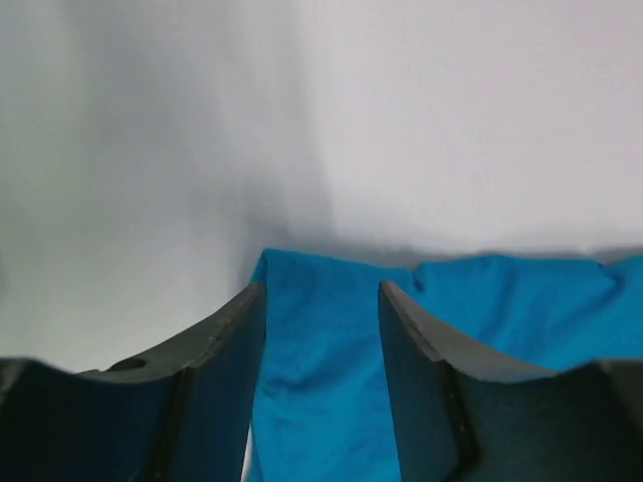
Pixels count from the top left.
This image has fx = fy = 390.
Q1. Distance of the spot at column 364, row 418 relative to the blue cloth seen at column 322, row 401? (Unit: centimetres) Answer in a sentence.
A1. They're about 2.9 cm apart.

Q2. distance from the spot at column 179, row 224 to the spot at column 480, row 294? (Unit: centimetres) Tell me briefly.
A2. roughly 17.1 cm

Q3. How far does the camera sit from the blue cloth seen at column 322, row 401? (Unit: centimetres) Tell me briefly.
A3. About 20.4 cm from the camera.

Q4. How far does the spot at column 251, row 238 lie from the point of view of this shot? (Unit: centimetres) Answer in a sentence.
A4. The spot at column 251, row 238 sits about 19.6 cm away.

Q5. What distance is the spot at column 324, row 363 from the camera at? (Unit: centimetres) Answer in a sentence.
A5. It's 19.9 cm away.

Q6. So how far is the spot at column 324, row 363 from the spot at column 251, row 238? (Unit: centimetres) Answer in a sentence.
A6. My estimate is 7.3 cm.

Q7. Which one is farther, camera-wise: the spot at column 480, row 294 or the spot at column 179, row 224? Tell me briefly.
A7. The spot at column 480, row 294, I'd say.

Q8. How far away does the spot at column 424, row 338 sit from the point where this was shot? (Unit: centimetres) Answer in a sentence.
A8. It's roughly 9.1 cm from the lens.

